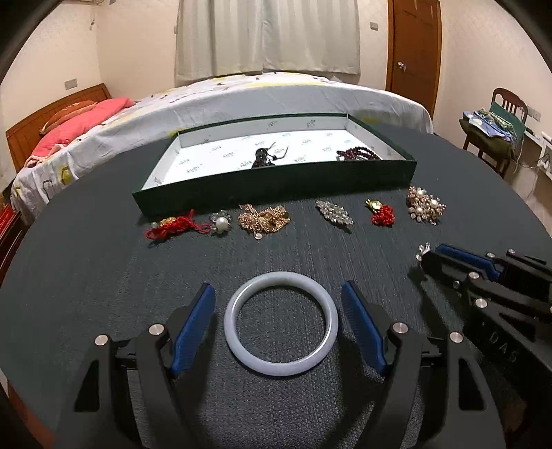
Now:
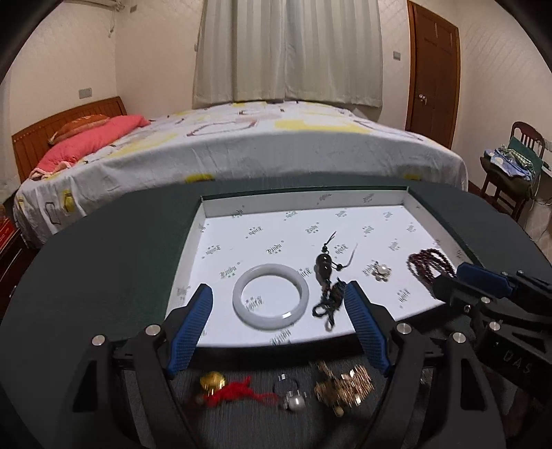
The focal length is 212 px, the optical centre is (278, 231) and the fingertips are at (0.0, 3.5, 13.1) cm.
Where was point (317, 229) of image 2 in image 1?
[264, 143]
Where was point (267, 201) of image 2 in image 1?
[227, 130]
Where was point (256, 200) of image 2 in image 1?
[219, 130]
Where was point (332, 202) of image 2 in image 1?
[279, 128]
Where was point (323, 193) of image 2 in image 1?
[271, 121]
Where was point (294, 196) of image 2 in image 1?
[247, 124]
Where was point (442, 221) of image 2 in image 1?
[379, 135]
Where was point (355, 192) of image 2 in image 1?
[298, 118]
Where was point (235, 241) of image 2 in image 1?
[200, 155]
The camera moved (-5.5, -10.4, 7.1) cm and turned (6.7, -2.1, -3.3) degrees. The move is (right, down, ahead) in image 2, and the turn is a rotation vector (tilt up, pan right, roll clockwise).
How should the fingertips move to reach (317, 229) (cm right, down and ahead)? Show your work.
In image 1: (264, 143)
Lens distortion: too large to triangulate
Depth by eye ≈ 27.0 cm
Right of the camera = (x - centre x) · depth / focal length = (317 - 278) · 27.0 / 212 = 5.0 cm
Down from the camera = (y - centre y) · depth / focal length = (229 - 231) · 27.0 / 212 = -0.3 cm
From the fingertips = (right, down, depth) - fingertips = (5.0, -0.3, 27.0) - (0.0, 3.5, 13.1) = (5.0, -3.8, 13.9) cm
Would closing now pinch that exact spot? no
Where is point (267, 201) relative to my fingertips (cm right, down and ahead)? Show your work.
In image 1: (227, 130)
Lens distortion: too large to triangulate
Depth by eye ≈ 29.5 cm
Right of the camera = (x - centre x) · depth / focal length = (267 - 278) · 29.5 / 212 = -1.5 cm
Down from the camera = (y - centre y) · depth / focal length = (201 - 231) · 29.5 / 212 = -4.2 cm
From the fingertips = (right, down, depth) - fingertips = (-1.5, -4.2, 29.5) - (0.0, 3.5, 13.1) = (-1.5, -7.7, 16.4) cm
Would closing now pinch that exact spot? no
